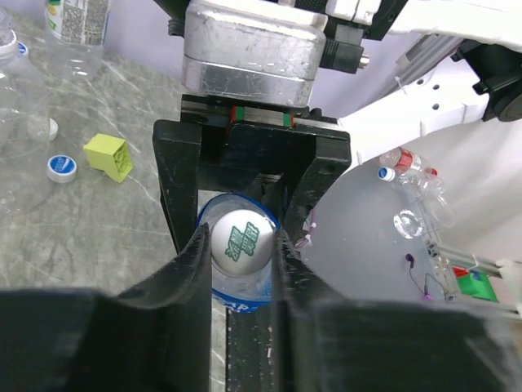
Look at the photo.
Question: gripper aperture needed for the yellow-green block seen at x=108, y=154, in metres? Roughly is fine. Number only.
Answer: 0.06

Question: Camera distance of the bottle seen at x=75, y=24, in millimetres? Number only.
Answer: 383

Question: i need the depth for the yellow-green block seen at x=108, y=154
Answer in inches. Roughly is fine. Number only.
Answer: 15

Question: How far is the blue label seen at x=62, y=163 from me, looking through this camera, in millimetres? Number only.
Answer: 372

